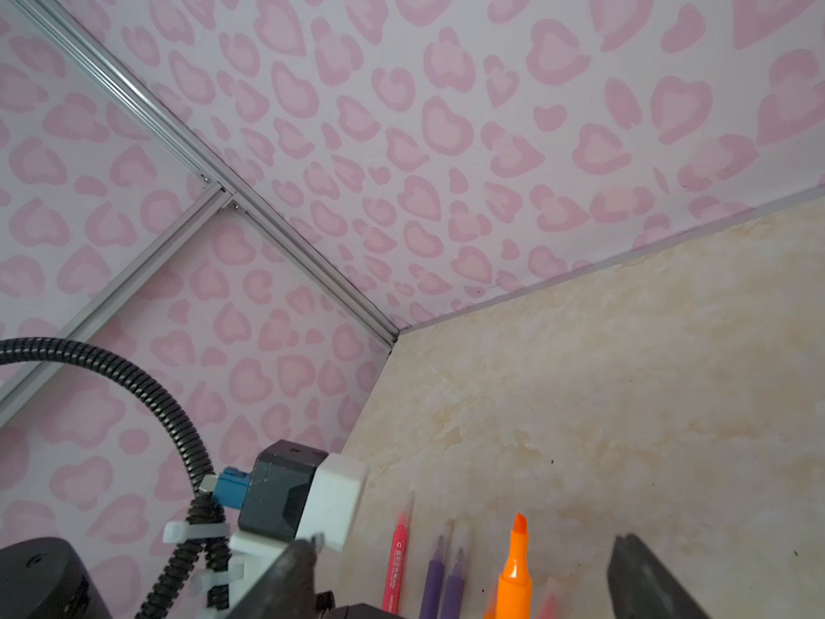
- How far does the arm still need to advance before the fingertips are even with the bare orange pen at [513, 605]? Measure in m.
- 0.056 m in the pointing direction.
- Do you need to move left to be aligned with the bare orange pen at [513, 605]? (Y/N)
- N
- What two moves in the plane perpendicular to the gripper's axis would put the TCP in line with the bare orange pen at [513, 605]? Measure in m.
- Shift 0.025 m right and 0.107 m down.
